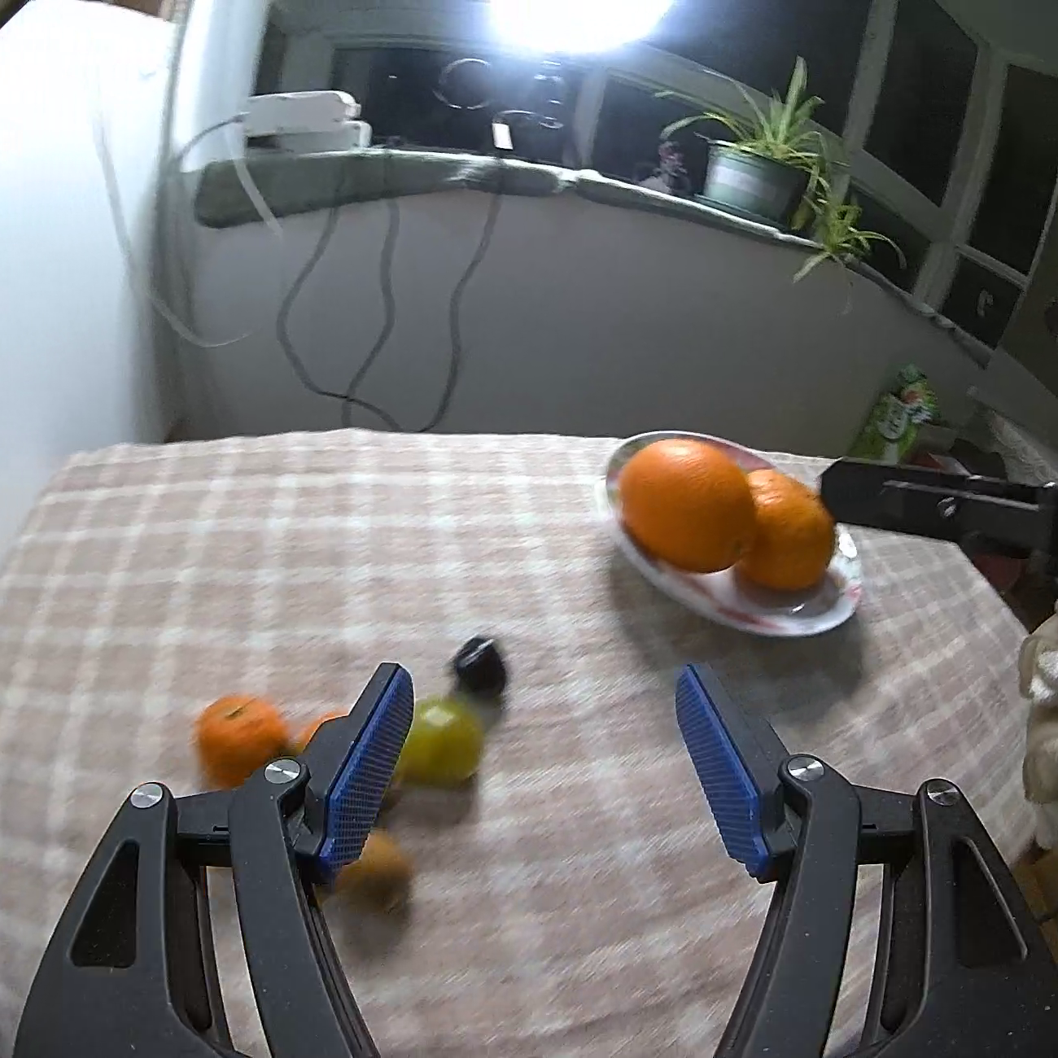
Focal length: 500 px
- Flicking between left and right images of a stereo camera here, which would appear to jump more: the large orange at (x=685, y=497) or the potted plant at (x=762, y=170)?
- the large orange
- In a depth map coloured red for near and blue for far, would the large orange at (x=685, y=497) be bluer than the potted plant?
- no
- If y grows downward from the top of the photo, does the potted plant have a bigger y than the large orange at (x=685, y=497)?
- no
